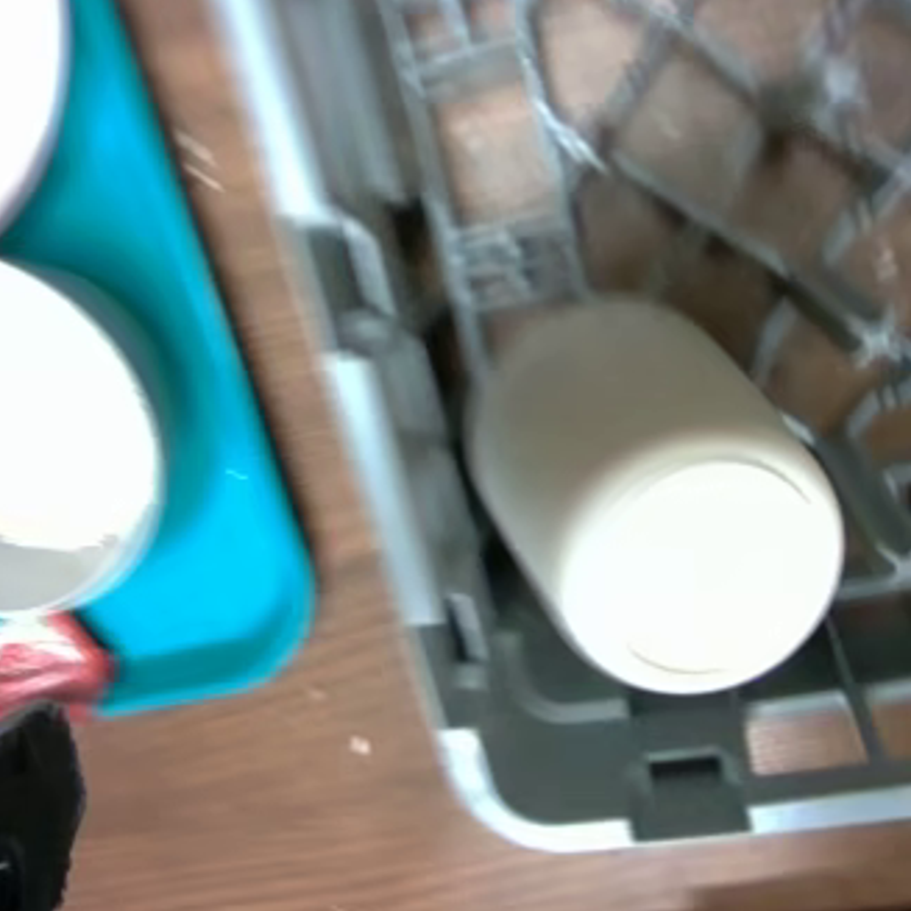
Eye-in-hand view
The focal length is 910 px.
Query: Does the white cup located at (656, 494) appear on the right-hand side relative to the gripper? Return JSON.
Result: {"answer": true}
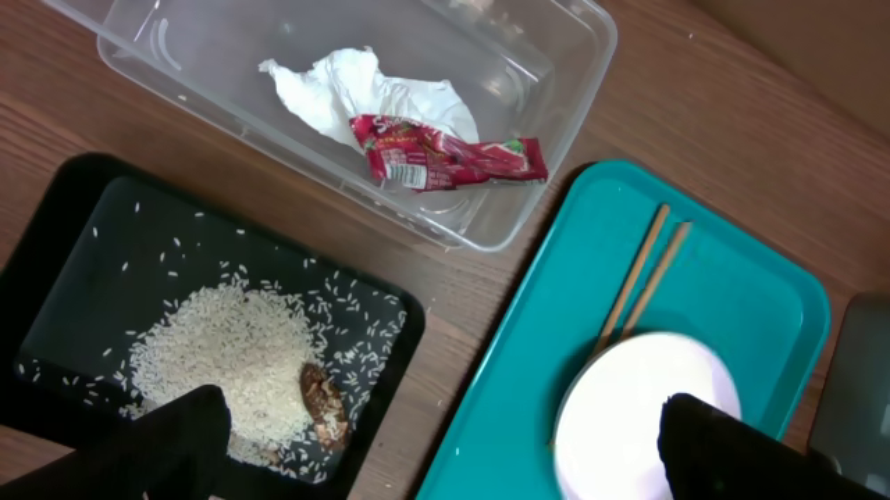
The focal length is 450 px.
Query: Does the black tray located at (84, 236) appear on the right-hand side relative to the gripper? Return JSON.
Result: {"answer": false}
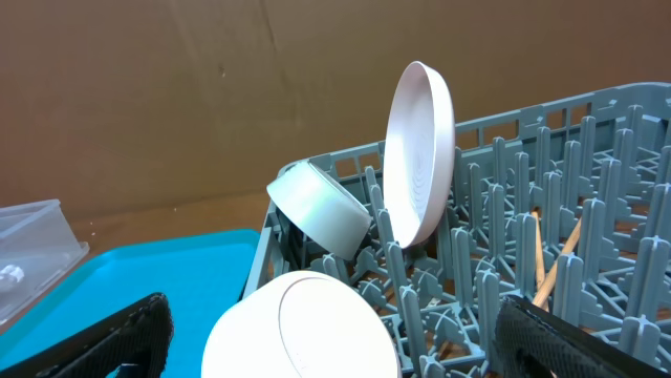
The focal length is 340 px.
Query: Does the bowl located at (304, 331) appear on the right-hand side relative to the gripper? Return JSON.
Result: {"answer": false}
